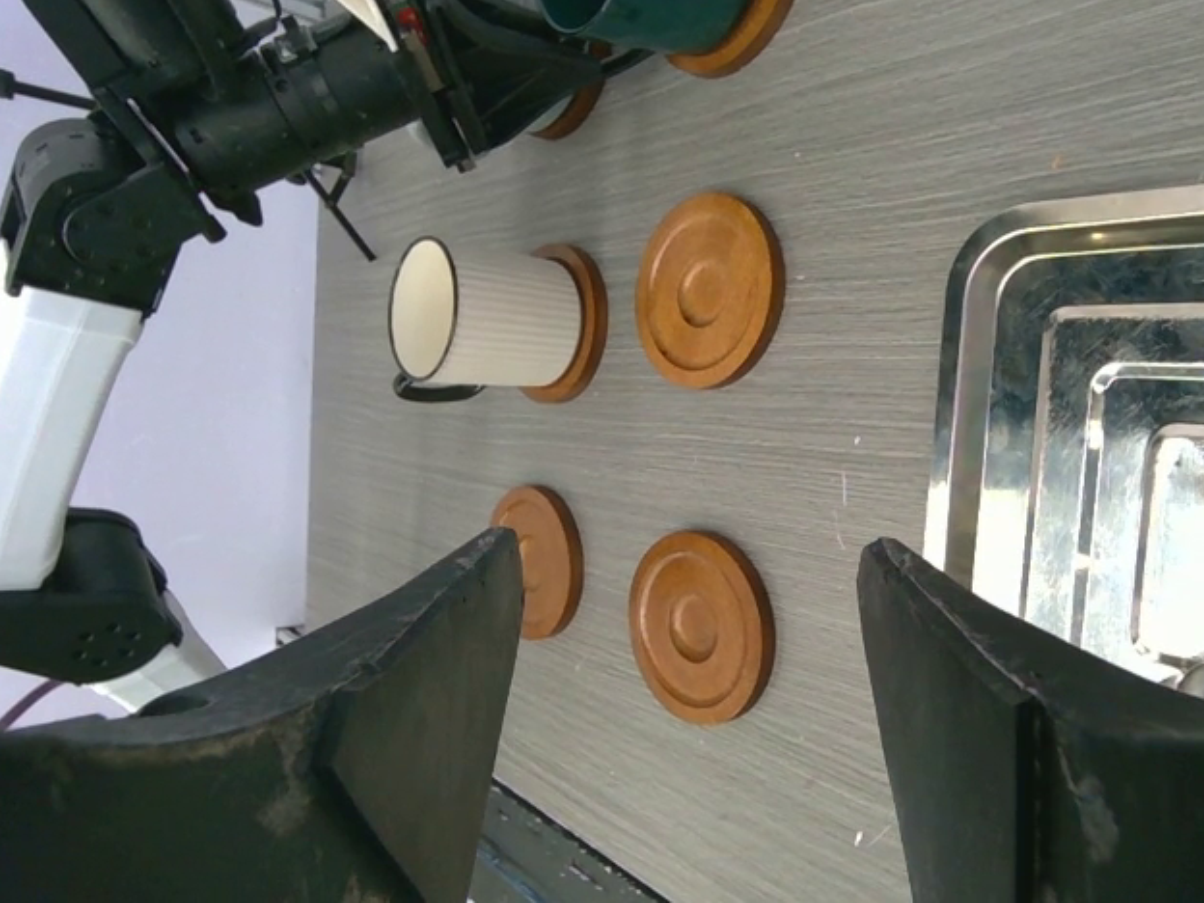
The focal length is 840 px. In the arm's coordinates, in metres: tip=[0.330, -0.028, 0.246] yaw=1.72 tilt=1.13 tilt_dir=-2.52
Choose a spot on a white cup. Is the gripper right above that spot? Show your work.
White cup: pixel (485, 305)
Spot straight below the gripper: (1119, 524)
Error right in the image ≈ -0.321 m
Error up in the image ≈ 0.125 m
Image right, in the arm's axes = (cos(yaw), sin(yaw)) = (cos(1.72), sin(1.72)) = (-0.149, 0.989)
Image up, in the arm's axes = (-sin(yaw), cos(yaw)) = (-0.989, -0.149)
Move = error right · image right + error up · image up = -0.321 · (-0.149, 0.989) + 0.125 · (-0.989, -0.149) = (-0.076, -0.336) m
Target = tip + move = (0.330, -0.028) + (-0.076, -0.336) = (0.254, -0.364) m
Length of the move = √((-0.076)² + (-0.336)²) = 0.344 m
Lined up (within 0.02 m)? 0.344 ≥ 0.02, so no
